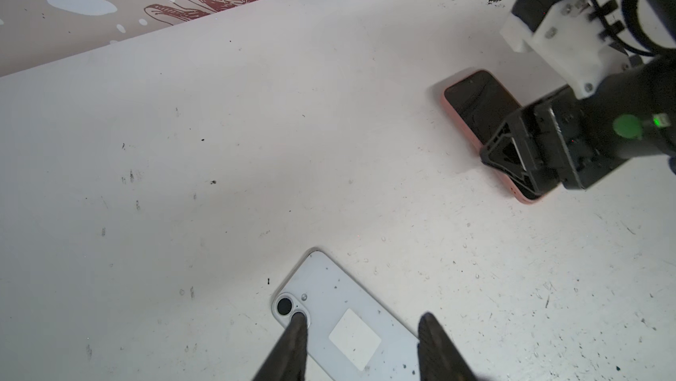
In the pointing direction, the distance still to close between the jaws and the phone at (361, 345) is 3.5 in.
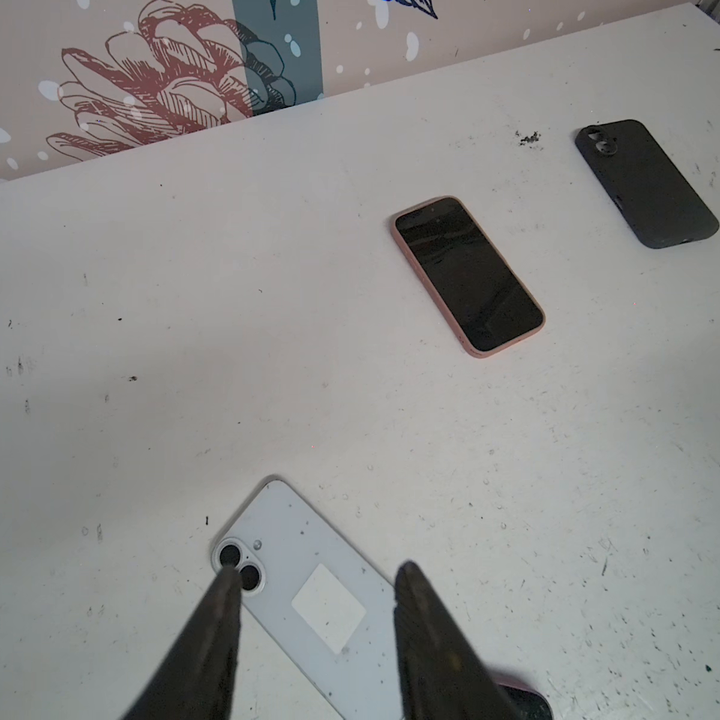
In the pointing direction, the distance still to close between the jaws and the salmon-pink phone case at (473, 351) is 9.2 in.
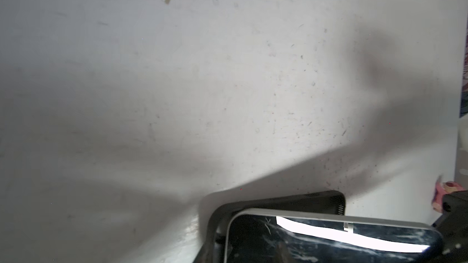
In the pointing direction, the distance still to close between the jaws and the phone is 0.7 in.
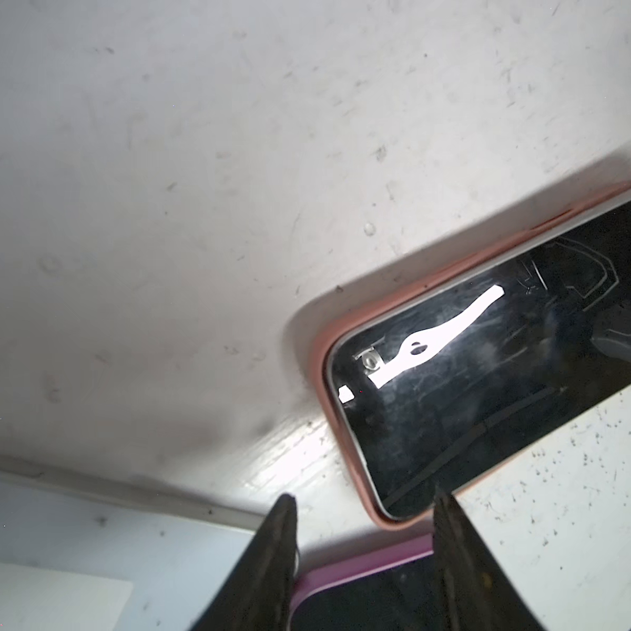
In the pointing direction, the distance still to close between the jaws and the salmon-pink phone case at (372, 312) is 1.4 in.
